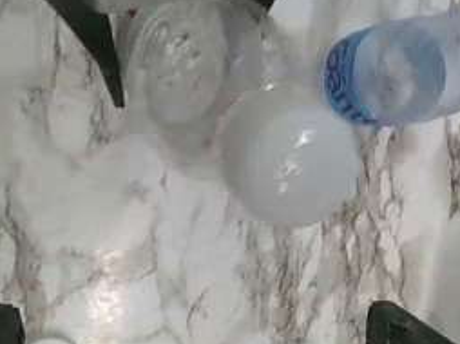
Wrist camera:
In terms of real-world dimensions, which object is larger, the plain bottle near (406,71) or the white cap near (290,162)?
(1) the white cap
(2) the plain bottle
Answer: (2) the plain bottle
Judging by the photo, is the plain bottle more to the left or more to the right than the white cap near (290,162)?
(1) right
(2) left
Answer: (1) right
Thinking about the plain bottle, would the white cap near (290,162) need to go farther away from the camera or closer to the camera to end up in the same spot?
(1) closer
(2) farther
Answer: (2) farther
which way does the plain bottle move in the image to get to the white cap near (290,162), up or down?
(1) up
(2) down
Answer: (2) down
